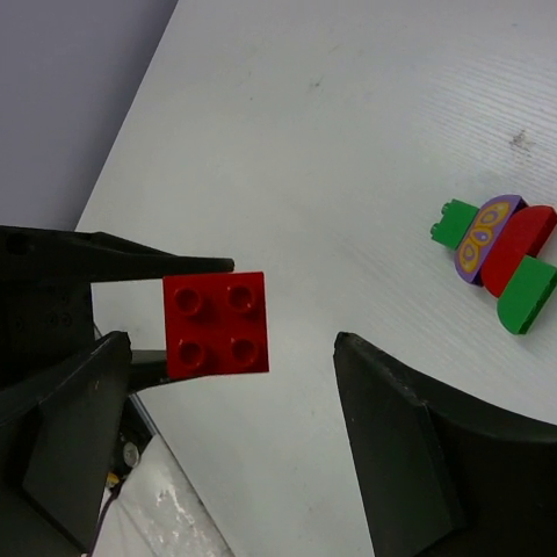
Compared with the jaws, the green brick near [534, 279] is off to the right.
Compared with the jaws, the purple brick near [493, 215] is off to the right.
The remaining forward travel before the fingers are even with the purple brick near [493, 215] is 14 cm.
